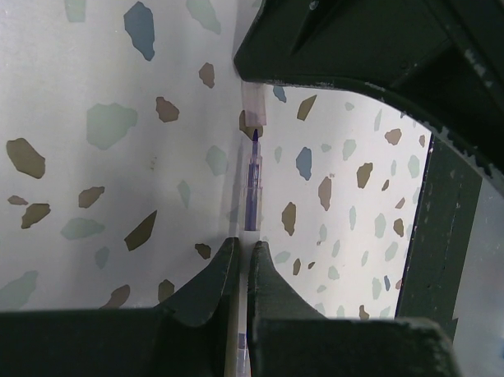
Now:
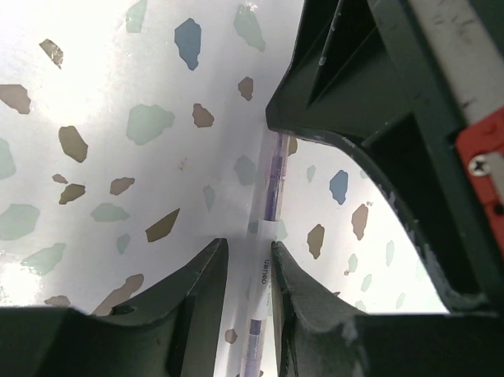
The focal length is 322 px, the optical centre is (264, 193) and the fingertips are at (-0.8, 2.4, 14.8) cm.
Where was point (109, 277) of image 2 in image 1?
[93, 295]
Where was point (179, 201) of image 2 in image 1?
[155, 203]
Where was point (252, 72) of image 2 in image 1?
[212, 57]
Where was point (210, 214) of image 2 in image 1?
[188, 211]
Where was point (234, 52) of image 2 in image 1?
[190, 36]
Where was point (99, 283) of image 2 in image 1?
[83, 304]
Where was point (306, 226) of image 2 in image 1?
[279, 206]
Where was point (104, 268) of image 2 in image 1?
[86, 288]
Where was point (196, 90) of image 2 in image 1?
[157, 82]
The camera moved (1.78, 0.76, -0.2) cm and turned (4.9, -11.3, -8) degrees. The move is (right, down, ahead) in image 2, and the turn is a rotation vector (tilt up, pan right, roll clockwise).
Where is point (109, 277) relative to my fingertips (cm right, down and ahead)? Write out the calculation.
Match in image 1: (93, 295)
Lens distortion: small
Without the rotation = (93, 295) rotated by (-4.9, 11.3, 8) degrees = (151, 297)
Disparity in x = 151 − 109 = 42 px
Pixels from centre = 151 − 264 = -113 px
Depth = (focal length × move right − pixels from centre × move ahead) / disparity = (322 × 1.78 − (-113) × (-0.2)) / 42 = (573.16 − 22.6) / 42 = 550.56 / 42 = 13.1 cm
Right of the camera = (x − centre x) × depth / focal length = (109 − 264) × 13.1 / 322 = -6.3 cm
Down from the camera = (y − centre y) × depth / focal length = (277 − 193) × 13.1 / 322 = 3.4 cm
Offset = (right, down, depth) − fingertips = (-6.3, 3.4, 13.1) − (-0.8, 2.4, 14.8) = (-5.5, 1.0, -1.7) cm
Between the fingers? no
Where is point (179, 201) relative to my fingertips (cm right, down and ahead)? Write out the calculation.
Match in image 1: (155, 203)
Lens distortion: small
Without the rotation = (155, 203) rotated by (-4.9, 11.3, 8) degrees = (220, 219)
Disparity in x = 220 − 179 = 41 px
Pixels from centre = 220 − 264 = -44 px
Depth = (focal length × move right − pixels from centre × move ahead) / disparity = (322 × 1.78 − (-44) × (-0.2)) / 41 = (573.16 − 8.8) / 41 = 564.36 / 41 = 13.8 cm
Right of the camera = (x − centre x) × depth / focal length = (179 − 264) × 13.8 / 322 = -3.6 cm
Down from the camera = (y − centre y) × depth / focal length = (201 − 193) × 13.8 / 322 = 0.3 cm
Offset = (right, down, depth) − fingertips = (-3.6, 0.3, 13.8) − (-0.8, 2.4, 14.8) = (-2.8, -2.1, -1.0) cm
Between the fingers? no
